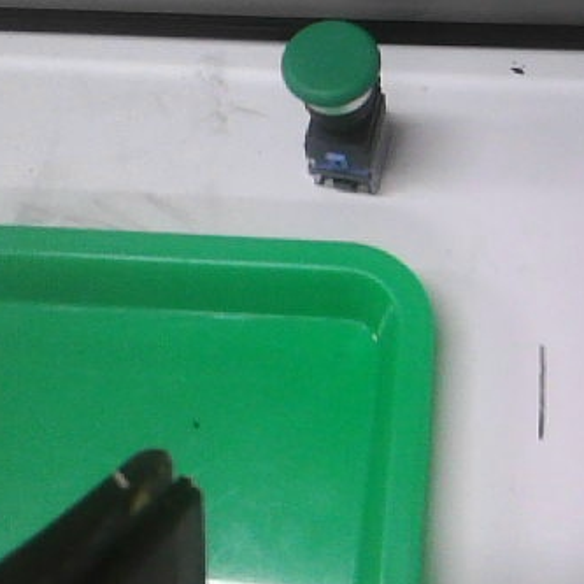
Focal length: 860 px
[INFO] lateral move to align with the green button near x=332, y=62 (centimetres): left by 3.8
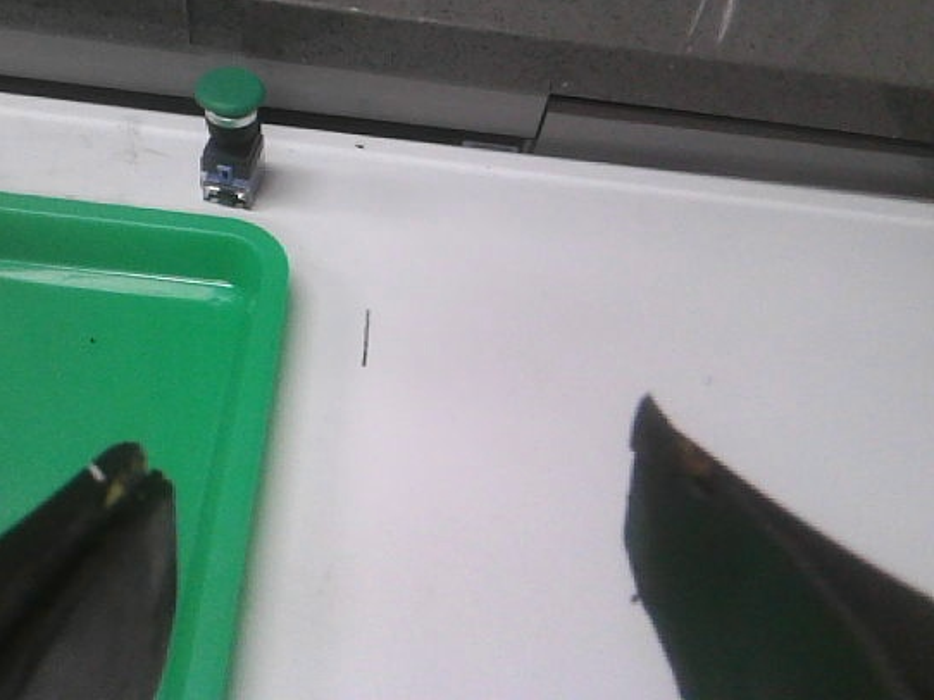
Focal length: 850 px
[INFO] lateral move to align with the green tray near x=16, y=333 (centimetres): left by 18.8
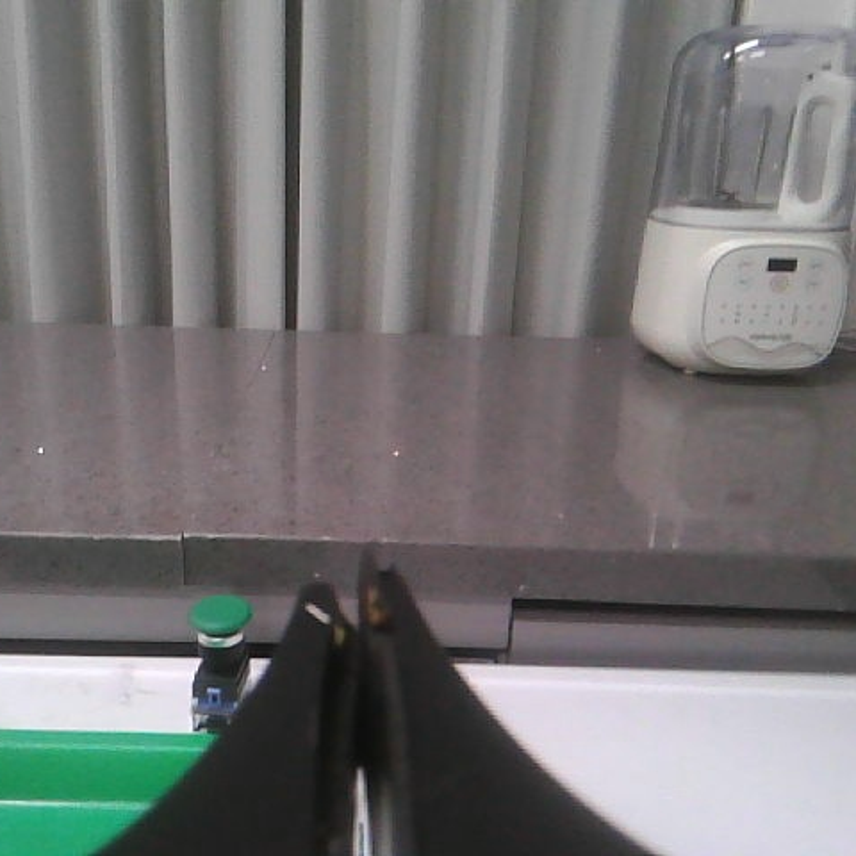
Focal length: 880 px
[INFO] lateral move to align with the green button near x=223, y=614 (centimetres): left by 7.6
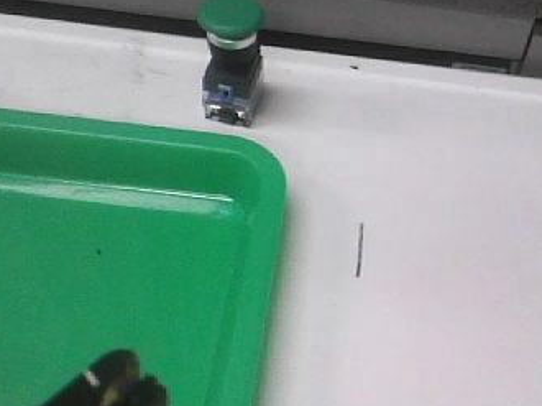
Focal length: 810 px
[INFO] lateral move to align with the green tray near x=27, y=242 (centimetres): left by 18.8
